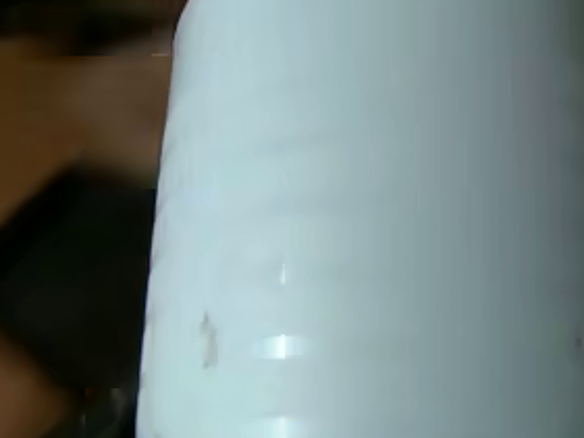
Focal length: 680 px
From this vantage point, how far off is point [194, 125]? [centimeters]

Approximately 8.5 centimeters.

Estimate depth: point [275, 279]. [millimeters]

Approximately 71 millimeters.

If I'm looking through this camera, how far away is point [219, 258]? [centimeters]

Approximately 7.6 centimeters.

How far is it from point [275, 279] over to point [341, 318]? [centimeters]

Approximately 0.8 centimeters.

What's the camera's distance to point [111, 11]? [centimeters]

Approximately 25.6 centimeters.

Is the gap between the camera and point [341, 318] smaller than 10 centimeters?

Yes.

